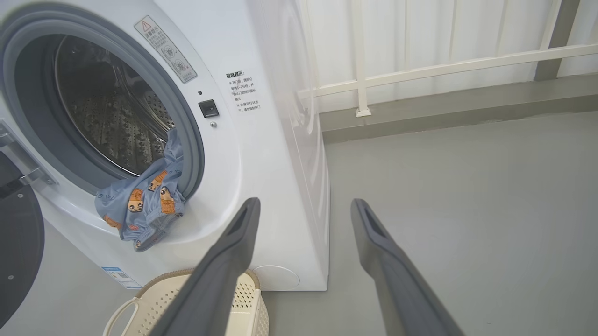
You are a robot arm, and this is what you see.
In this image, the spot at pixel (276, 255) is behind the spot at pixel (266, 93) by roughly 18 cm.
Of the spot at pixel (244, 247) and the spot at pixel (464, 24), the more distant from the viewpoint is the spot at pixel (464, 24).
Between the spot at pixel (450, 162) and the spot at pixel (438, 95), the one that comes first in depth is the spot at pixel (450, 162).
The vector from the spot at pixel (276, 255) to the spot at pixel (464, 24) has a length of 119 cm.
